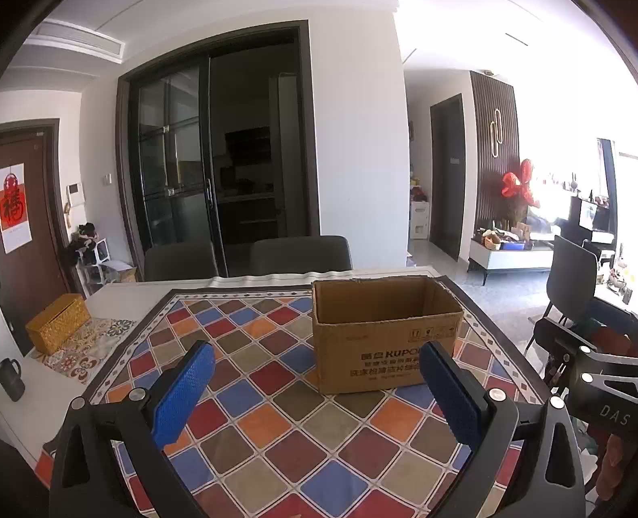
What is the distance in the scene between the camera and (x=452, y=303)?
36.0 centimetres

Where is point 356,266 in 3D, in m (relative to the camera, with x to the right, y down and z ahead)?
(0.253, 0.049, 1.657)

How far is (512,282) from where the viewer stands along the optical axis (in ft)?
6.914

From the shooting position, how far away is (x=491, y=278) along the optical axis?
2232 mm

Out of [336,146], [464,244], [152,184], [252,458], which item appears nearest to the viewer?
[252,458]

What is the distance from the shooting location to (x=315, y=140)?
1.367 m

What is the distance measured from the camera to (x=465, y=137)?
2.172 meters

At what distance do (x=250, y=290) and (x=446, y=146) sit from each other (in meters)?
3.232

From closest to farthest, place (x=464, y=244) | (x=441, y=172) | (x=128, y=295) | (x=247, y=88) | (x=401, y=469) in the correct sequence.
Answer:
(x=401, y=469) → (x=128, y=295) → (x=247, y=88) → (x=464, y=244) → (x=441, y=172)

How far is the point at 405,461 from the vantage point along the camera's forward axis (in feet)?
0.777

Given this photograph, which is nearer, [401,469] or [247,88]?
[401,469]

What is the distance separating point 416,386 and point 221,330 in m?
0.448

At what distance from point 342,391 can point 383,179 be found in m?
1.357

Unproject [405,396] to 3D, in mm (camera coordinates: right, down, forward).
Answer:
(146, 227, 351)

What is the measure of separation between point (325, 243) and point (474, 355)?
615 mm

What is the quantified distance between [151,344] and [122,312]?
0.282 metres

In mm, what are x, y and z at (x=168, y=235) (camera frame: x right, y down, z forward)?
(-1169, -195, 1686)

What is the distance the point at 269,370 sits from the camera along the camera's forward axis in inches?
16.92

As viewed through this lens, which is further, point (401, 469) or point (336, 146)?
point (336, 146)

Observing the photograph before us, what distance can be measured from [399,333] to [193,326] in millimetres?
504

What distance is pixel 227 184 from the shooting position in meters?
3.075

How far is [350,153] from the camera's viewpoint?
1.401 metres
